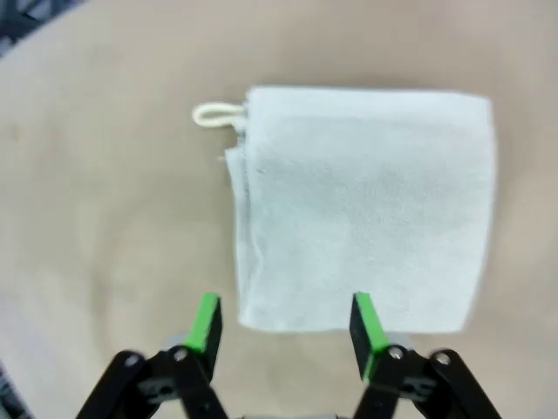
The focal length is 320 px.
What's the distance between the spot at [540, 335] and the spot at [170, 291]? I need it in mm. It's about 373 millimetres.
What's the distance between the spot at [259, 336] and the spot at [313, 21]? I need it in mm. It's about 258 millimetres.
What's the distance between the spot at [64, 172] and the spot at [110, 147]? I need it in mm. It's about 65 millimetres.
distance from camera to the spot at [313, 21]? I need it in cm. The spot at [313, 21] sits about 19.6 centimetres away.
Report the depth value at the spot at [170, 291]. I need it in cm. It's 26.6 centimetres away.
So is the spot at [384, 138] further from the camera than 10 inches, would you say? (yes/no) No
